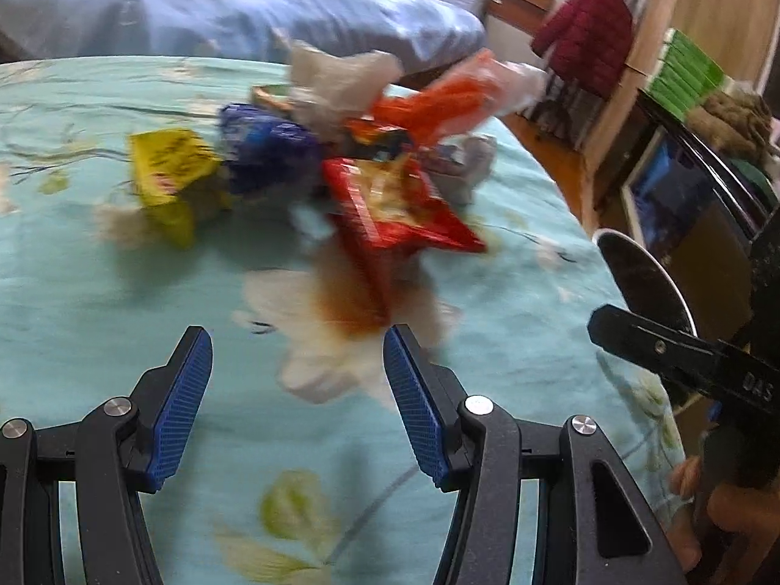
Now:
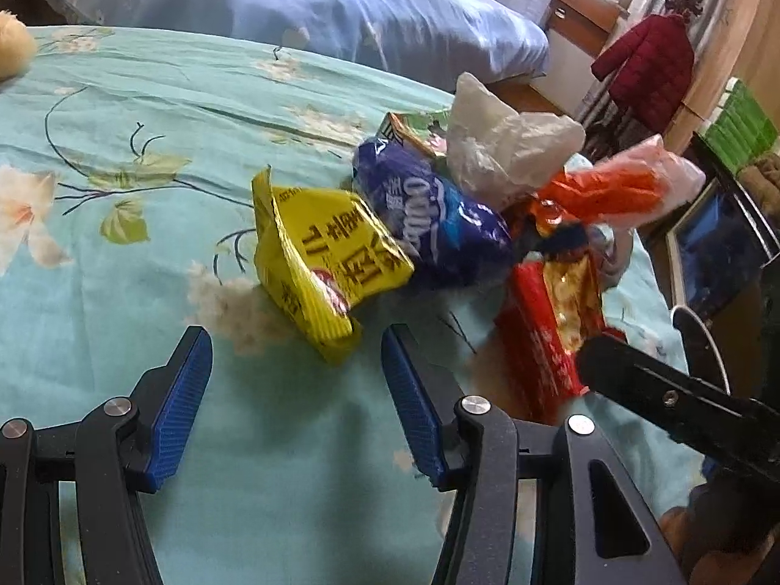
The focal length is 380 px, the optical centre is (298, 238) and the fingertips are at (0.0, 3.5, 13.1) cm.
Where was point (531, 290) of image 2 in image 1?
[337, 175]
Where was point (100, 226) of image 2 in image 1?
[39, 187]
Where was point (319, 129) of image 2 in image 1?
[205, 110]
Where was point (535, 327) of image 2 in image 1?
[347, 198]
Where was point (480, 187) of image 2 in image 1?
[311, 120]
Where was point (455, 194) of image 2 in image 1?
[279, 122]
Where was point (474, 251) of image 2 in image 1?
[276, 150]
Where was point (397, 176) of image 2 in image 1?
[236, 120]
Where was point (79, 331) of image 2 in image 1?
[20, 246]
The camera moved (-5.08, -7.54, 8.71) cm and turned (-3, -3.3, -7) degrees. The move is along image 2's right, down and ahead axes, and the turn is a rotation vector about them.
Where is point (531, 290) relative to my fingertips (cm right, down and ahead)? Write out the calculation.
Match in image 1: (337, 175)
Lens distortion: too large to triangulate
Depth ~ 13.0 cm
Right of the camera ~ 9.3 cm
Down from the camera ~ 2.1 cm
Offset = (right, down, depth) - fingertips = (9.3, 2.1, 13.0) - (0.0, 3.5, 13.1) = (9.3, -1.4, -0.1) cm
Would closing now pinch that exact spot? no
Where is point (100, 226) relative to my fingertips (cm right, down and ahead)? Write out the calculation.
Match in image 1: (39, 187)
Lens distortion: too large to triangulate
Depth ~ 15.5 cm
Right of the camera ~ -9.0 cm
Down from the camera ~ -0.5 cm
Offset = (right, down, depth) - fingertips = (-9.0, -0.5, 15.5) - (0.0, 3.5, 13.1) = (-9.0, -4.0, 2.4) cm
Would closing now pinch that exact spot? no
